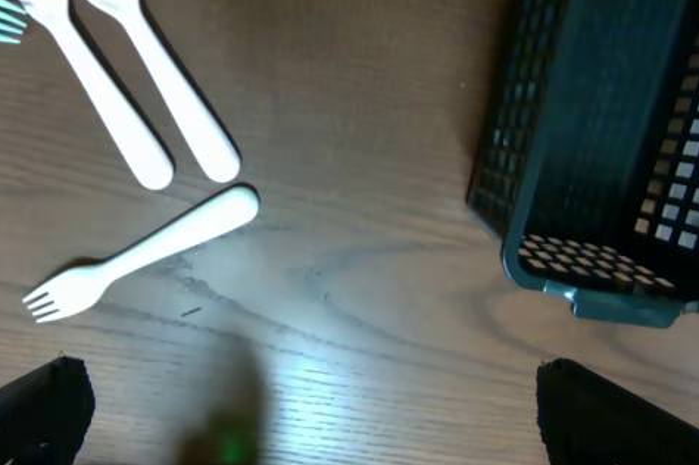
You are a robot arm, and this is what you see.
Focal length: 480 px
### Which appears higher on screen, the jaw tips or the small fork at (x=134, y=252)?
The small fork at (x=134, y=252)

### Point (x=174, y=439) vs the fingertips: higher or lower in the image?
Lower

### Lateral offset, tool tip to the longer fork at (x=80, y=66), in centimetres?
Left: 12.7 centimetres

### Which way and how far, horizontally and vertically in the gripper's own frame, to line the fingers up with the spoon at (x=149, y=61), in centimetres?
Left: 8.9 centimetres, then up: 3.2 centimetres

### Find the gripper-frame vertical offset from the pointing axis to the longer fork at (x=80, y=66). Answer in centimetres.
Up: 3.0 centimetres

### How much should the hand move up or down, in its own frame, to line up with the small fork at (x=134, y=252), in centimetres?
Down: 7.7 centimetres

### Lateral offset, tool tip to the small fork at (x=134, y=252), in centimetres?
Left: 10.6 centimetres

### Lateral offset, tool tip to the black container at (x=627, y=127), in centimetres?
Right: 19.9 centimetres

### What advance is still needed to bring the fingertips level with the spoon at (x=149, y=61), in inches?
8.2 inches

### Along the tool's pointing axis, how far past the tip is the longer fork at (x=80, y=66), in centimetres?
20.6 centimetres

